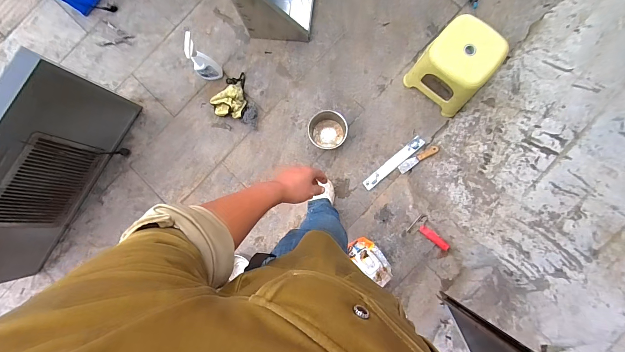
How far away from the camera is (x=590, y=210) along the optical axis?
1.099 meters

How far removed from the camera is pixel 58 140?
114.3 centimetres

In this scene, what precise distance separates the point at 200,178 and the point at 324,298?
49.93 inches

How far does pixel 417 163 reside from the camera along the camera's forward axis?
129.8 cm

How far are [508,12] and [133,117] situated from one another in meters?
1.802

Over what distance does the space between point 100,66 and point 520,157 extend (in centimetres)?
191.5

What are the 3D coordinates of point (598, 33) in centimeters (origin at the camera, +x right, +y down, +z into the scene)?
(126.0, -63.0, 133.0)

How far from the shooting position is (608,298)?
3.297ft

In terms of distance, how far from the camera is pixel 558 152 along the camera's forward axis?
1180mm

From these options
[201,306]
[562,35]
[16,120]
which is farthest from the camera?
[562,35]

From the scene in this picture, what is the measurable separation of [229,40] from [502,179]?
4.404ft

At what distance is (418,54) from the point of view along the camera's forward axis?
1377mm

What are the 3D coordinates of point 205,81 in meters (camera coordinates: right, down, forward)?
(-0.497, -0.437, 1.398)

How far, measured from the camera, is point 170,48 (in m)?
1.452

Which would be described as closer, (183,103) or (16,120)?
(16,120)

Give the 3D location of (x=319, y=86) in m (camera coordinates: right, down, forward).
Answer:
(0.033, -0.404, 1.369)

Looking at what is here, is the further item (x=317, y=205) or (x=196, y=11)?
(x=196, y=11)

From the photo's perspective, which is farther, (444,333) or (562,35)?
(562,35)

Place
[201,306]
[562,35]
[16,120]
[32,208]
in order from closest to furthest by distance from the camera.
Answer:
[201,306]
[16,120]
[32,208]
[562,35]

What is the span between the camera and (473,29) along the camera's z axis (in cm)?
110.5

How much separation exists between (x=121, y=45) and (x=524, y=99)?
187.2cm

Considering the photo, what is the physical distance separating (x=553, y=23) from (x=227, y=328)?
6.055 ft

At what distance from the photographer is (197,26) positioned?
57.08 inches
